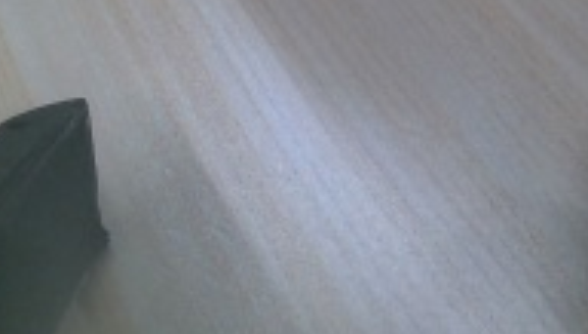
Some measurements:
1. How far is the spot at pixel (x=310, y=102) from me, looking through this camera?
13.3 centimeters
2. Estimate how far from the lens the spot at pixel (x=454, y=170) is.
12.6 centimeters
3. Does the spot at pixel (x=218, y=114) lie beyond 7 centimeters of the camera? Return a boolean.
True
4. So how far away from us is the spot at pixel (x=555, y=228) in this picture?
12.1 centimeters
